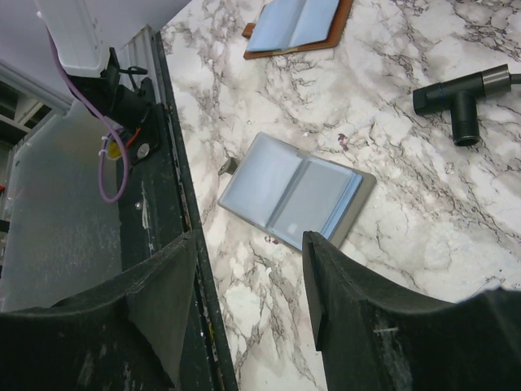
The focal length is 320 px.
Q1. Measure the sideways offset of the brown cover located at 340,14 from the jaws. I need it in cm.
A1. 10.9 cm to the right

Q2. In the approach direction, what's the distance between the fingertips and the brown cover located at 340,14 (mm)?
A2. 367 mm

